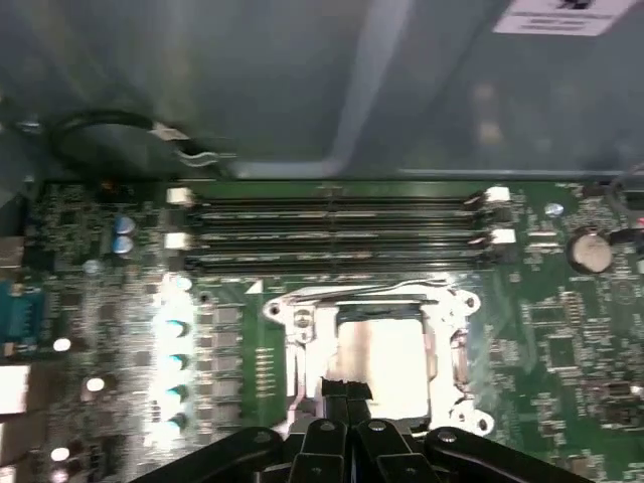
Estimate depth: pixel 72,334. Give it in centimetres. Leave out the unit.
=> 17.6
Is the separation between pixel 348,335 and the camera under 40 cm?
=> yes
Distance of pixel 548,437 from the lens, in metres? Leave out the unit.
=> 0.187
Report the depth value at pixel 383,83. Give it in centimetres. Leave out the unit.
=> 12.7
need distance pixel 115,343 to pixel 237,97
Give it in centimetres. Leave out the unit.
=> 12.1
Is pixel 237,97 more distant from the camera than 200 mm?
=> no
